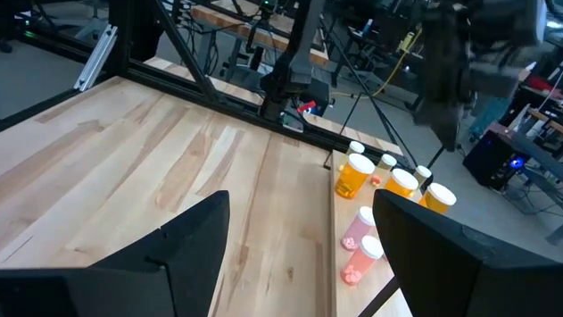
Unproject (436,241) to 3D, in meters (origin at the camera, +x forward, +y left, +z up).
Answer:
(0.074, -0.040, -0.021)

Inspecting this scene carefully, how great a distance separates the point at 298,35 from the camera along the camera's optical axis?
587 millimetres

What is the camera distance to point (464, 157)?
3.490 meters

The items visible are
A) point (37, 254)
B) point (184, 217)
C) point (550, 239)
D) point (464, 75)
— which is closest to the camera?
point (184, 217)

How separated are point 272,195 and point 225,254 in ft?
0.498

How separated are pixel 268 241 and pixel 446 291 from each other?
1.176 feet

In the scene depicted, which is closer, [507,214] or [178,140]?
[178,140]

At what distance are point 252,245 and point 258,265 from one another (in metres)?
0.032

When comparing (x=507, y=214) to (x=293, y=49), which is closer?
(x=293, y=49)

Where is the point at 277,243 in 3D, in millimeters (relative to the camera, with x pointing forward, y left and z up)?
(417, 6, -121)

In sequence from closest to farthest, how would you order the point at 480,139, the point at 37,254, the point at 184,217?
the point at 184,217
the point at 37,254
the point at 480,139

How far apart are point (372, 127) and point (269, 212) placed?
3018mm

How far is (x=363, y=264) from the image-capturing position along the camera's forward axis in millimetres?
328

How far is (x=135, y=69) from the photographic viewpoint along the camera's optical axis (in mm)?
665

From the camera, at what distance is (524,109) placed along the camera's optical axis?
335.4 centimetres

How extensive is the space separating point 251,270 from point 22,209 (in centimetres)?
27.2

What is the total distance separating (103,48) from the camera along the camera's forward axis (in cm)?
58.2

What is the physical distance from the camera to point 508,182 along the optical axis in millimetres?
3137

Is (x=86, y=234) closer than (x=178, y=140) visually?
Yes

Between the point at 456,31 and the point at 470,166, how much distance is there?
3.409 meters

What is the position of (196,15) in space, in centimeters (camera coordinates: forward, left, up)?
(156.1, 46.0, 77.4)

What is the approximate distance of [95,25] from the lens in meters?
2.734

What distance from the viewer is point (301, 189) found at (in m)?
0.540
